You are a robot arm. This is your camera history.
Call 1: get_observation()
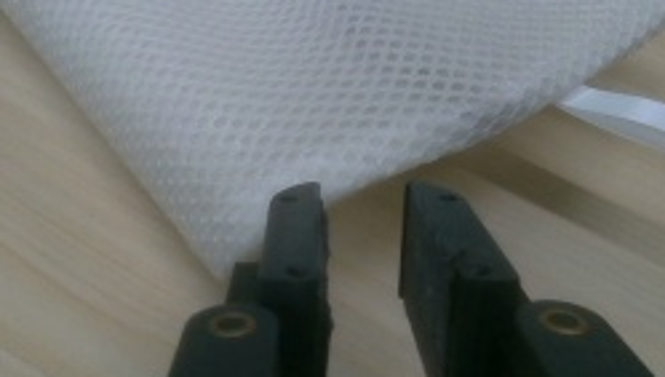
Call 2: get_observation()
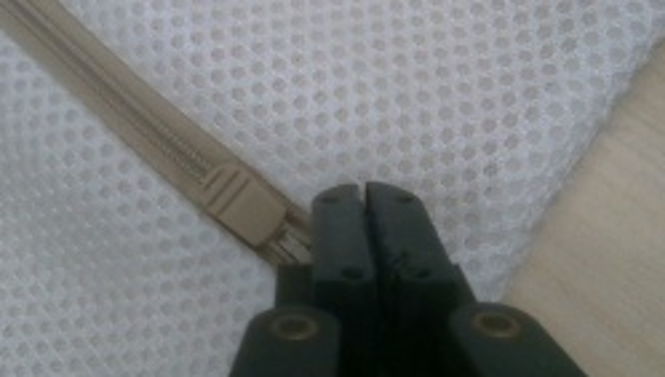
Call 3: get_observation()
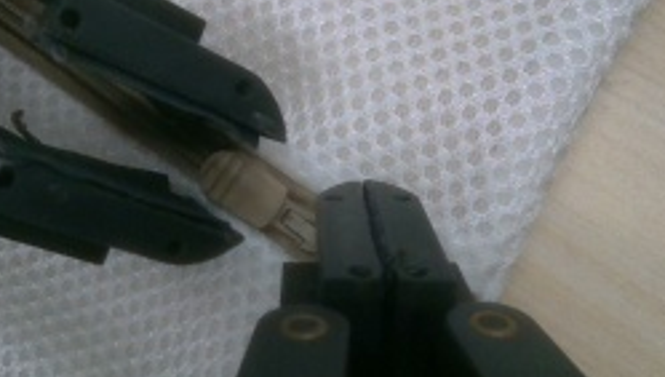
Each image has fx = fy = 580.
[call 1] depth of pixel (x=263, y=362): 0.063 metres
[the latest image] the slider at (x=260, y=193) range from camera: 0.102 metres
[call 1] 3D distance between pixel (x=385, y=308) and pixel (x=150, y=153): 0.080 metres
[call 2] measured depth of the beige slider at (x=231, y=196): 0.104 metres
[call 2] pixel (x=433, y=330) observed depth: 0.075 metres
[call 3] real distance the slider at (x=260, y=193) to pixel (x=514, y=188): 0.050 metres
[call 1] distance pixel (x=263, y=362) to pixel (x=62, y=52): 0.148 metres
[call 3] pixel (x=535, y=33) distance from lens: 0.118 metres
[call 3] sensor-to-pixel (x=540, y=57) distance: 0.117 metres
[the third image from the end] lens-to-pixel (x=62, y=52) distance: 0.175 metres
